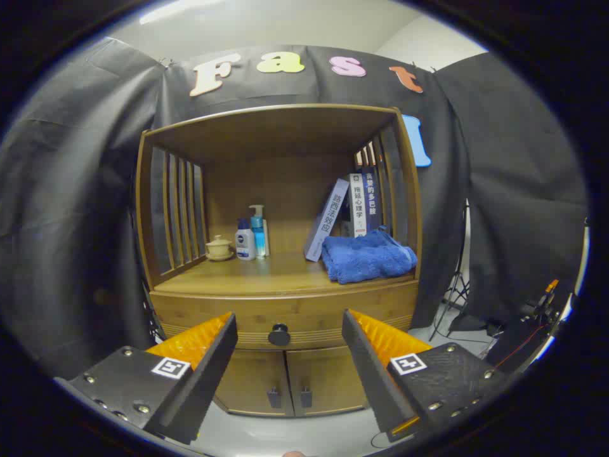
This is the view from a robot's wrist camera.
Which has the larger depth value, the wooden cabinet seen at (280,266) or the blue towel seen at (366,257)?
wooden cabinet
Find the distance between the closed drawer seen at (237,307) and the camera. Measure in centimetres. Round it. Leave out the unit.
32
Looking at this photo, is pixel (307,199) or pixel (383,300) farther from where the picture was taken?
pixel (307,199)
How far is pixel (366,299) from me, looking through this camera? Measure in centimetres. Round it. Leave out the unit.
33
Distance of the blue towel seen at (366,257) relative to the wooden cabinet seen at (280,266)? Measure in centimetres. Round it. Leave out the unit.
23
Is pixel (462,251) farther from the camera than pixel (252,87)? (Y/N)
Y.
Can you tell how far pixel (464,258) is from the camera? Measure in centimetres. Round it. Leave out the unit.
94
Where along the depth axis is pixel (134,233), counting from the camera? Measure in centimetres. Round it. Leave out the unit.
62
